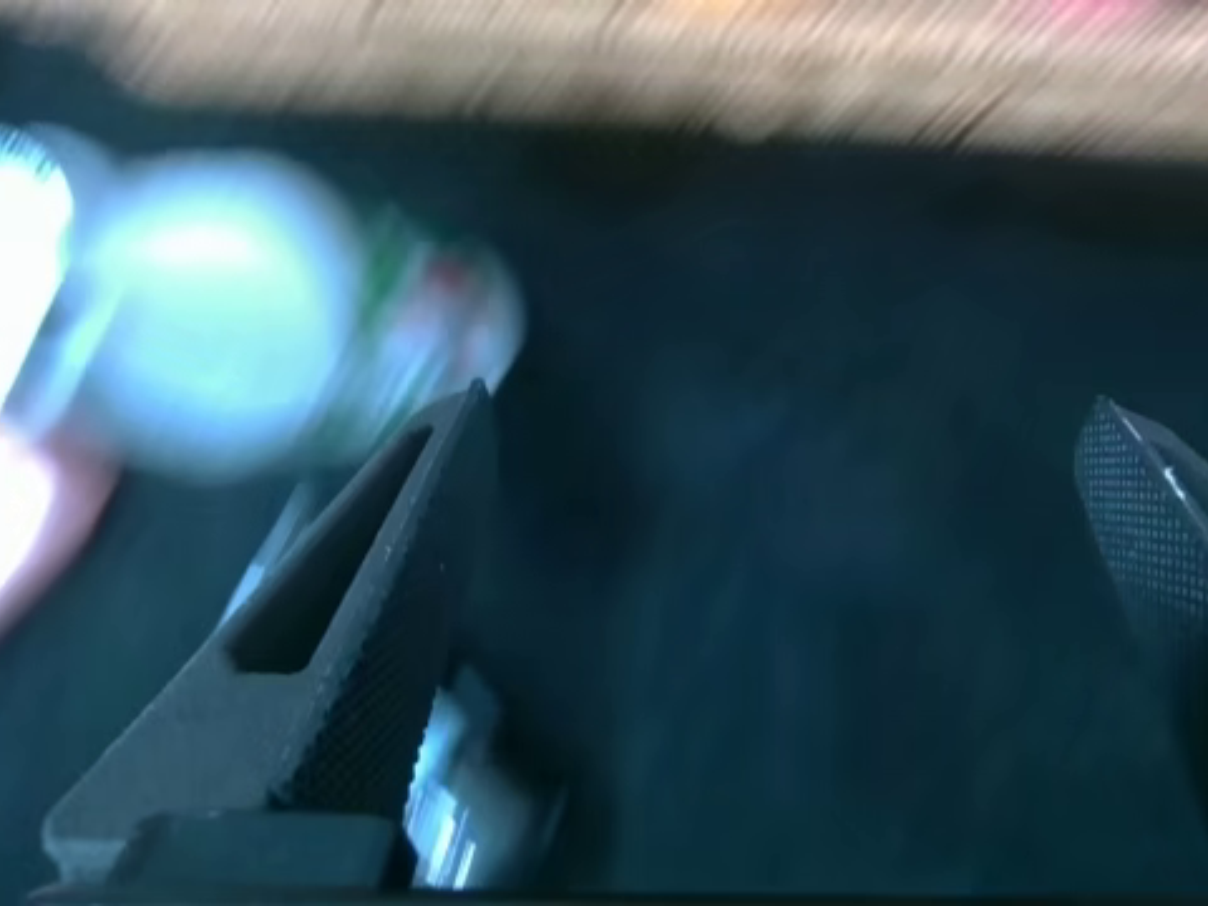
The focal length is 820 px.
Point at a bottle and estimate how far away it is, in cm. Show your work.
Position in the image: (262, 318)
Edge pixels: (196, 480), (236, 152)
Apparent size = sqrt((236 - 196)**2 + (480 - 152)**2) = 330 px
True size ~ 10.7 cm
Depth = focal length * true size / apparent size = 820 * 10.7 / 330 = 26.6 cm
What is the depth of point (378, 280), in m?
0.255
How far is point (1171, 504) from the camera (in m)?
0.101
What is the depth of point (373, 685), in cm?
8.6
